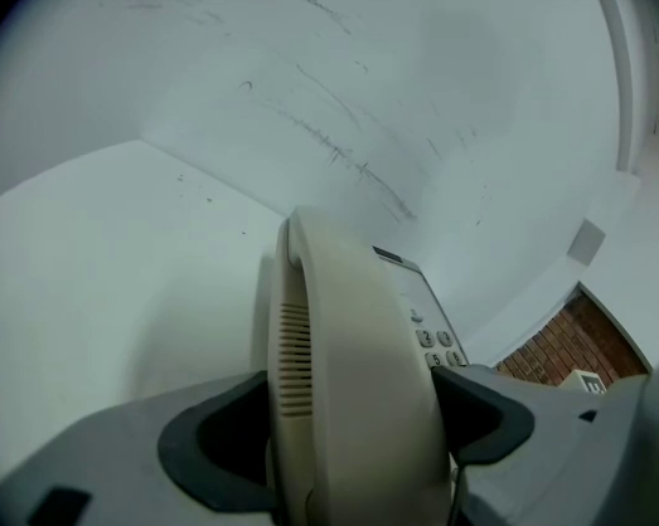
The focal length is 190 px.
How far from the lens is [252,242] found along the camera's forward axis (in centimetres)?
22.1

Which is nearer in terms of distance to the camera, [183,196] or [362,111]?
[183,196]

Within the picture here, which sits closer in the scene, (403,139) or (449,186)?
(403,139)

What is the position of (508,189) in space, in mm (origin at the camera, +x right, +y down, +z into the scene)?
(449, -202, 353)

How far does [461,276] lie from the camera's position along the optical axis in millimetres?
515

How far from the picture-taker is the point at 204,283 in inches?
5.65

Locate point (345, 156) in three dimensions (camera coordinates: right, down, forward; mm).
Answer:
(23, -171, 285)

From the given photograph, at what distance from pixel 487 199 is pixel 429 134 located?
0.238 metres

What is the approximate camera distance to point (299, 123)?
24.8 centimetres

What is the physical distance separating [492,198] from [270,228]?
50.4cm

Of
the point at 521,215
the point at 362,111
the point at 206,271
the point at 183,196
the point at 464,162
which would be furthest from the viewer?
the point at 521,215

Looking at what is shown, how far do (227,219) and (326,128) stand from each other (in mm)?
192

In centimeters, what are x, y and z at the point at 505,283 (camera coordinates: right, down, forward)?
(75.5, 7.6, 61.7)

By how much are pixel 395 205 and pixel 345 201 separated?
0.322 ft

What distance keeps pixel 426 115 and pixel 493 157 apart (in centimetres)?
20.1

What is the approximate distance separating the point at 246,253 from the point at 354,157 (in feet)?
0.731

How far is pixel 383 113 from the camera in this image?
0.824 ft

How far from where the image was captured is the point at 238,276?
0.173m

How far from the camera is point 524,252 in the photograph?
51.9 cm

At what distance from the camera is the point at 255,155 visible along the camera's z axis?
26.3 cm

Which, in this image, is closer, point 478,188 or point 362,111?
point 362,111

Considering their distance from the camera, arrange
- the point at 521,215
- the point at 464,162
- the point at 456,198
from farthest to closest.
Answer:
1. the point at 521,215
2. the point at 456,198
3. the point at 464,162

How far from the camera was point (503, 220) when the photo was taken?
0.412 metres
